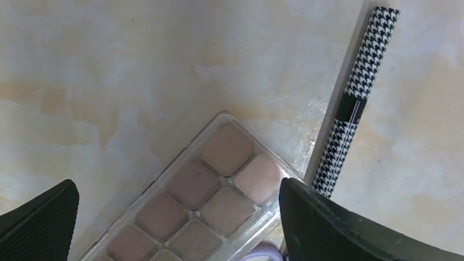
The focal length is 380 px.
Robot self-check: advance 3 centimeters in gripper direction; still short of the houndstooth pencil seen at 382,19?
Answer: Yes.
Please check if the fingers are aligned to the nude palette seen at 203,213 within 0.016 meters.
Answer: No.
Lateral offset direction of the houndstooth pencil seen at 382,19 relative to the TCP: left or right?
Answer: right
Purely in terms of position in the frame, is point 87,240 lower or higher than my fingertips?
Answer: Lower.
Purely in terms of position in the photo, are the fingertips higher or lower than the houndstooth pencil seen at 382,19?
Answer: Lower.
